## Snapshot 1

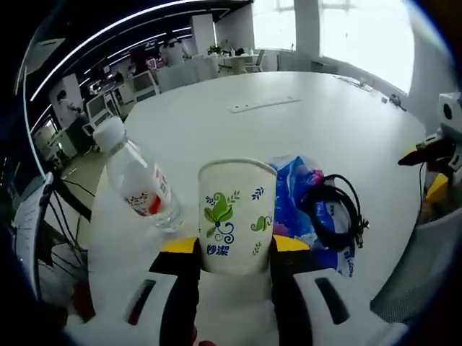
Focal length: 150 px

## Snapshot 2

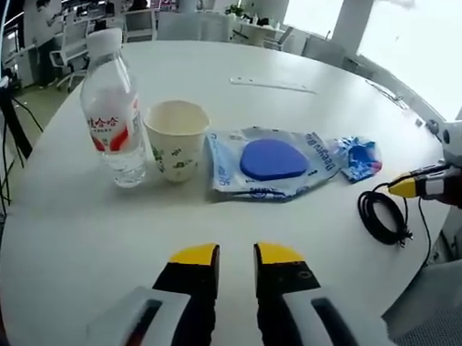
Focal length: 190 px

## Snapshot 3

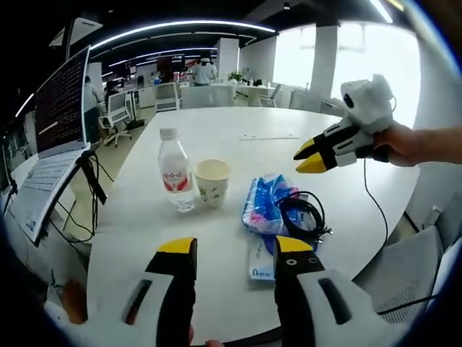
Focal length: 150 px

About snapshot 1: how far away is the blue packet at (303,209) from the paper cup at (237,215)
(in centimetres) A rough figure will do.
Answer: around 12 centimetres
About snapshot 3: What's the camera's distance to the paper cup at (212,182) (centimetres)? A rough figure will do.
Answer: around 27 centimetres
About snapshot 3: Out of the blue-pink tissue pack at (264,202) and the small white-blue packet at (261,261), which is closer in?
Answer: the small white-blue packet
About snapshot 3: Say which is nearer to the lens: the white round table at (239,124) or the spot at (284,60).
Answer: the white round table at (239,124)
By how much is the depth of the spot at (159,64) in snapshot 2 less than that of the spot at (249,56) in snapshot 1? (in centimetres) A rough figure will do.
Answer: 215 centimetres
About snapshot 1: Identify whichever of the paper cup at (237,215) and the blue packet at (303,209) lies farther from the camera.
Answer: the blue packet
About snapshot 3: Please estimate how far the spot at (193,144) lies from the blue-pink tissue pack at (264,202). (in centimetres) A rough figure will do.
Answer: around 37 centimetres
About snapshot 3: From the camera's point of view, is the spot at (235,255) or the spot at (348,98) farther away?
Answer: the spot at (235,255)
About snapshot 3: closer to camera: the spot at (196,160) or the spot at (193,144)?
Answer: the spot at (196,160)
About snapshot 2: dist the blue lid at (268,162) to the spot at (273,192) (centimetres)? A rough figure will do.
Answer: around 5 centimetres
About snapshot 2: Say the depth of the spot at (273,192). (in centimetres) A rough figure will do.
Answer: around 24 centimetres
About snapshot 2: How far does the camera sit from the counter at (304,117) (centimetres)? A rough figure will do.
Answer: around 42 centimetres
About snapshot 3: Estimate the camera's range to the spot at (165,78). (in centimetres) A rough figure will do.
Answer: around 229 centimetres
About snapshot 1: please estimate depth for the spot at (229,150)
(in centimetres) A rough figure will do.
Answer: around 33 centimetres
